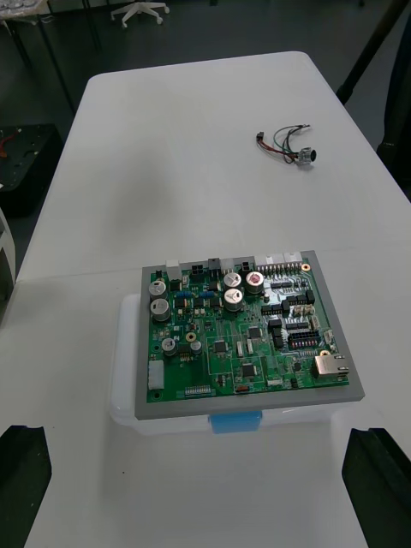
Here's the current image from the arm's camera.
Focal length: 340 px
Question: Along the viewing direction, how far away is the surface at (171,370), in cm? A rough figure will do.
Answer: 30

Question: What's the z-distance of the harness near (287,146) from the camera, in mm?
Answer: 754

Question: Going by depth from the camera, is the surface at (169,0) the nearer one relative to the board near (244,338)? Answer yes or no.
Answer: no

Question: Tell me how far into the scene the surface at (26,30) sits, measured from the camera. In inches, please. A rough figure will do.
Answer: 154

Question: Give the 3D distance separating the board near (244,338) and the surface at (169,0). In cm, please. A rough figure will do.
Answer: 517

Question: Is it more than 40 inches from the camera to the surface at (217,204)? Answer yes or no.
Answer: no

